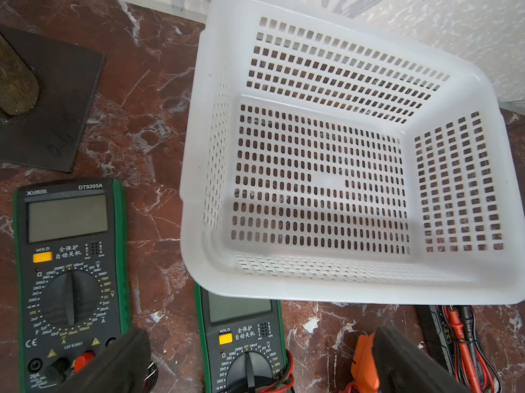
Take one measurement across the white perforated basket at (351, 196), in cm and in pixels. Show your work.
True span ≈ 26.9 cm
Opposite edges: (352, 301), (364, 26)
Span in pixels = √((364 − 352)² + (301 − 26)²) = 275 px
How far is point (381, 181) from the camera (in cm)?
34.4
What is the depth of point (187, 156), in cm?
17.7
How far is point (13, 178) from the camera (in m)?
0.235
